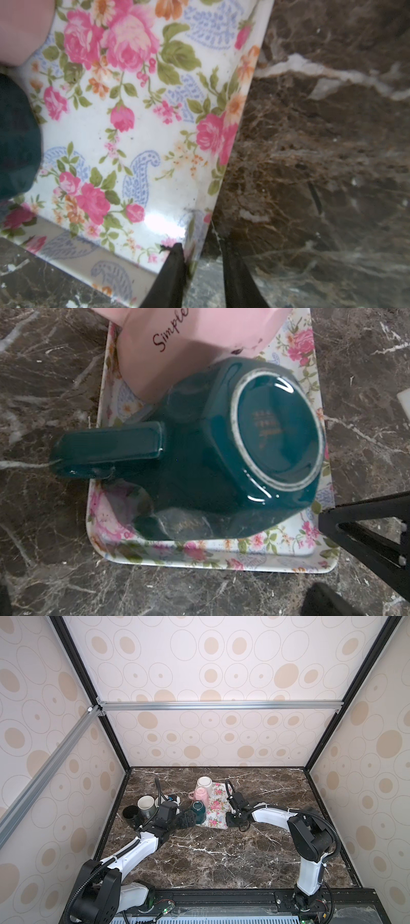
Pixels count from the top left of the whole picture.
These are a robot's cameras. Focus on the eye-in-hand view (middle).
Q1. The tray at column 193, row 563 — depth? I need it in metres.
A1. 0.20 m

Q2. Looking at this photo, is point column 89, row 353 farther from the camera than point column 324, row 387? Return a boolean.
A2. False

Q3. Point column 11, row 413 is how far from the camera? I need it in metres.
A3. 0.17 m

